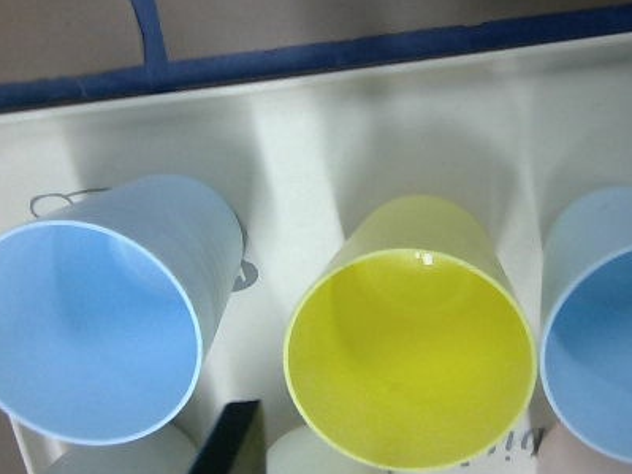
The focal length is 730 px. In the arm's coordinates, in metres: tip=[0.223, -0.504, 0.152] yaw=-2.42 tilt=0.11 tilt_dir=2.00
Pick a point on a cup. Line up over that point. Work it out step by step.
Cup: pixel (91, 306)
Going straight down, the gripper lands at: (466, 234)
Error right in the image ≈ -0.135 m
Error up in the image ≈ -0.019 m
Image right, in the arm's axes = (cos(yaw), sin(yaw)) = (cos(-2.42), sin(-2.42)) = (-0.751, -0.661)
Image up, in the arm's axes = (-sin(yaw), cos(yaw)) = (0.661, -0.751)
Move = error right × image right + error up × image up = -0.135 × (-0.751, -0.661) + (-0.019) × (0.661, -0.751) = (0.089, 0.104) m
New position = tip + move = (0.223, -0.504) + (0.089, 0.104) = (0.312, -0.400) m
Length of the move = √(0.089² + 0.104²) = 0.137 m
Lined up before moving (within 0.02 m)? 0.137 ≥ 0.02, so no
